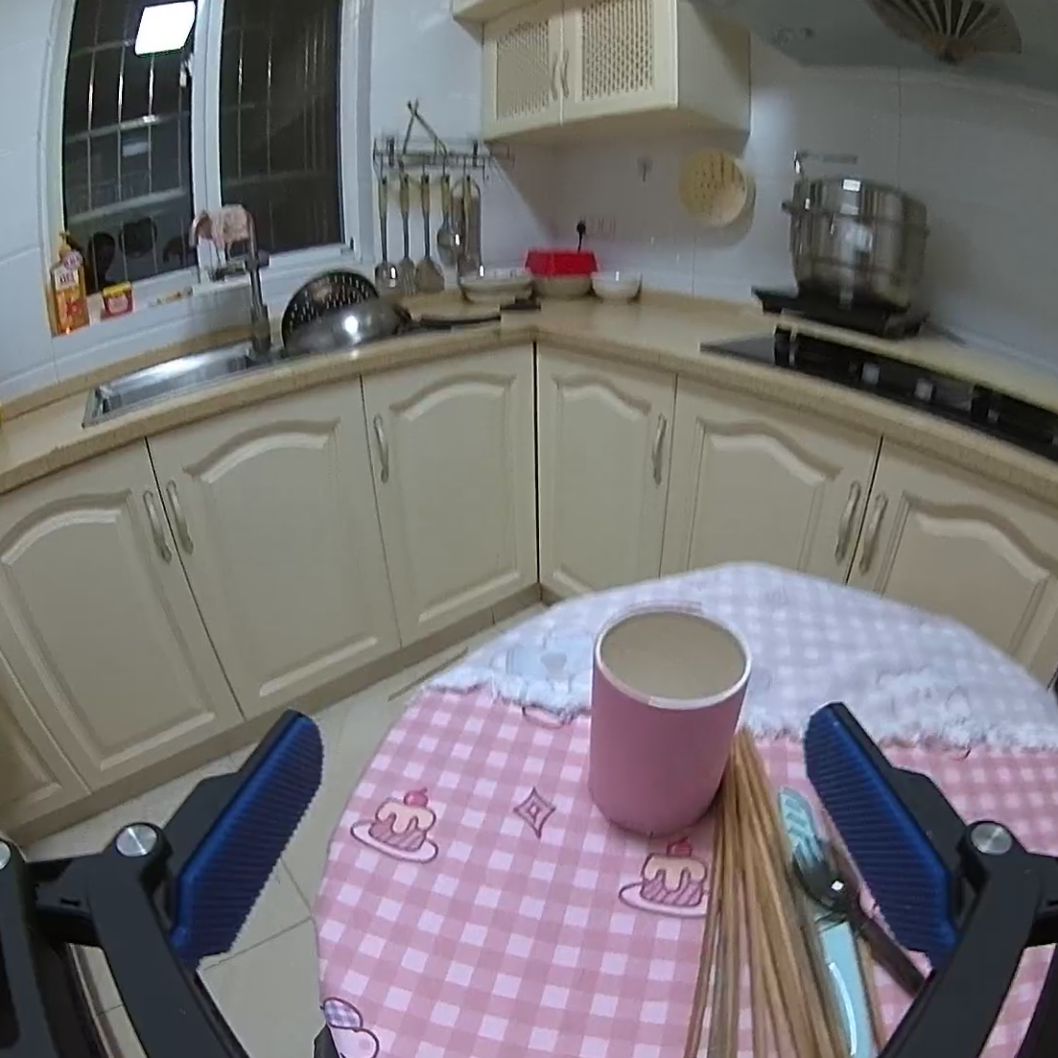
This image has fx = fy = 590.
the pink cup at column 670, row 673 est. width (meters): 0.08
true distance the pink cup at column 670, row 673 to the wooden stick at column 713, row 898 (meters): 0.13
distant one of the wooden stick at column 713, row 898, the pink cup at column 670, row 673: pink cup
